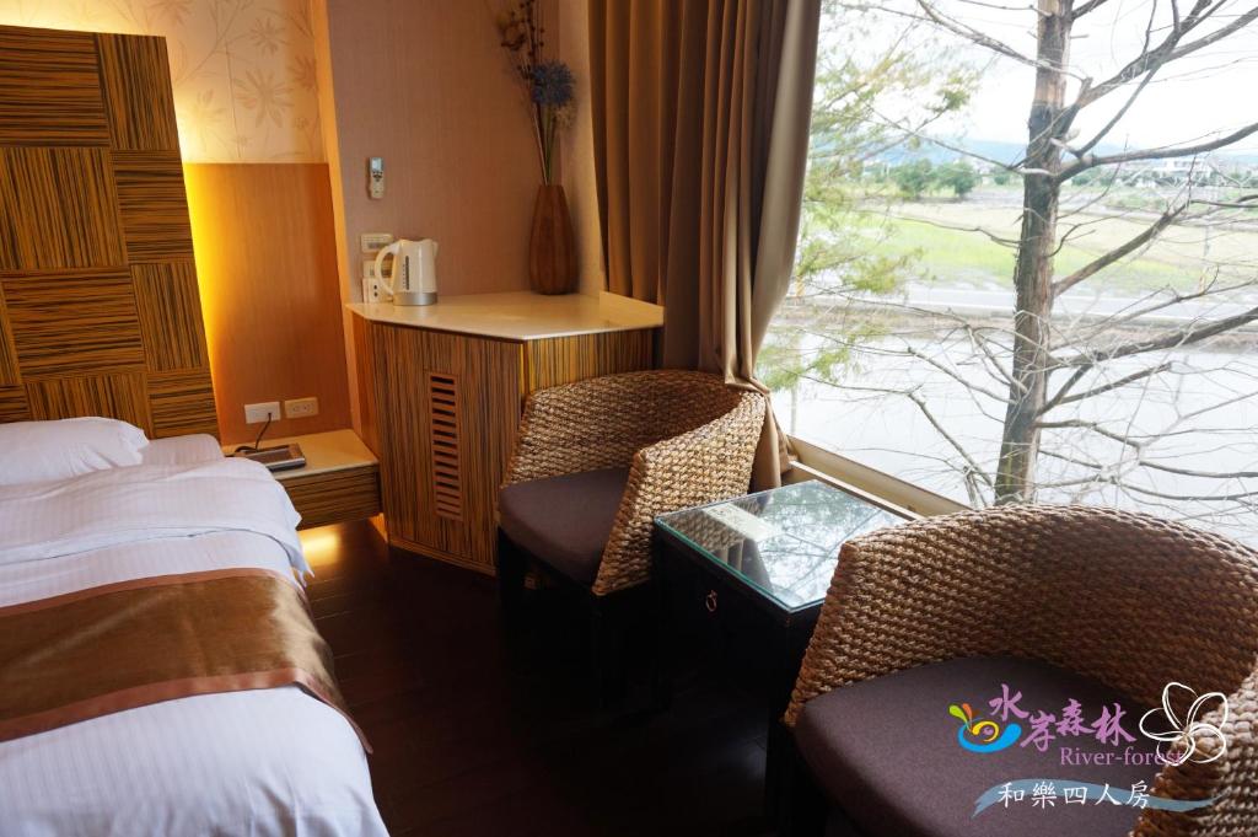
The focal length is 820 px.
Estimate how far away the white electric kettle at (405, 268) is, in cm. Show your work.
Edge pixels: (405, 239), (405, 305)
Real size ≈ 23.5 cm
Apparent size = 305 − 239 = 66 px
Distance = focal length × real size ÷ apparent size = 820 × 23.5 ÷ 66 = 292.0 cm
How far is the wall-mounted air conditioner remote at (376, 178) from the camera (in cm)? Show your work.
Edge pixels: (376, 156), (376, 200)
Real size ≈ 15.6 cm
Apparent size = 200 − 156 = 44 px
Distance = focal length × real size ÷ apparent size = 820 × 15.6 ÷ 44 = 290.7 cm
